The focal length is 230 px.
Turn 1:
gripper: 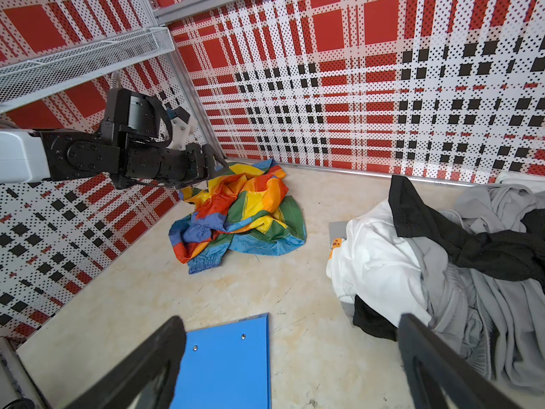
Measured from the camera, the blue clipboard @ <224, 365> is 390 mm away.
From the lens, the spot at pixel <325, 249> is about 501 mm away.
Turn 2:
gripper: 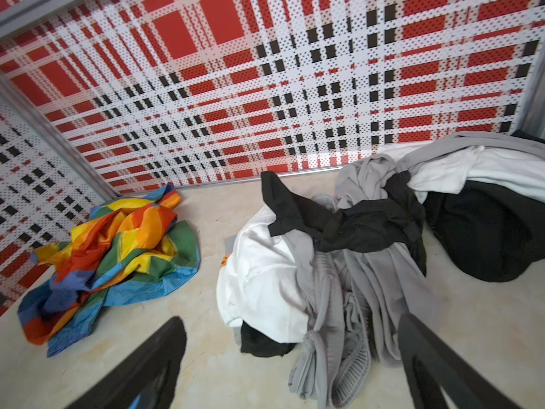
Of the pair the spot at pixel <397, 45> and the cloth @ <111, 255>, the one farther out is the cloth @ <111, 255>.
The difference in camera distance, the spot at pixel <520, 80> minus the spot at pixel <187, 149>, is -335 mm.
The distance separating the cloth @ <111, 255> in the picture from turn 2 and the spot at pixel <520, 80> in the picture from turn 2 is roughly 854 mm.
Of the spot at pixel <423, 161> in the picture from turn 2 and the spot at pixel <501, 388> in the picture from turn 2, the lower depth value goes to the spot at pixel <501, 388> in the picture from turn 2.
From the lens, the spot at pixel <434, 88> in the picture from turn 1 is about 470 mm away.
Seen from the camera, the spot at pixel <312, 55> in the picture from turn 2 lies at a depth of 458 mm.
